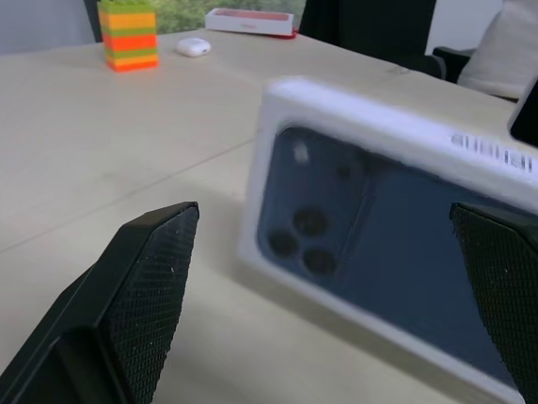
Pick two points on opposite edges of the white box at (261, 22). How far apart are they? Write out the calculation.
Actual size ≈ 16.4 cm
Edges: (205, 18), (292, 25)
Apparent size = √((292 − 205)² + (25 − 18)²) = 87 px
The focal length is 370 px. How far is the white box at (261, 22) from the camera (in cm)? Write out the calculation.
Distance = focal length × actual size / apparent size = 370 × 16.4 / 87 = 69.7 cm
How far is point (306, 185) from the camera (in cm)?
16.5
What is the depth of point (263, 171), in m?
0.172
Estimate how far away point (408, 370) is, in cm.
19.3
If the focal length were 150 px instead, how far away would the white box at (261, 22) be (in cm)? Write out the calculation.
Distance = focal length × actual size / apparent size = 150 × 16.4 / 87 = 28.3 cm
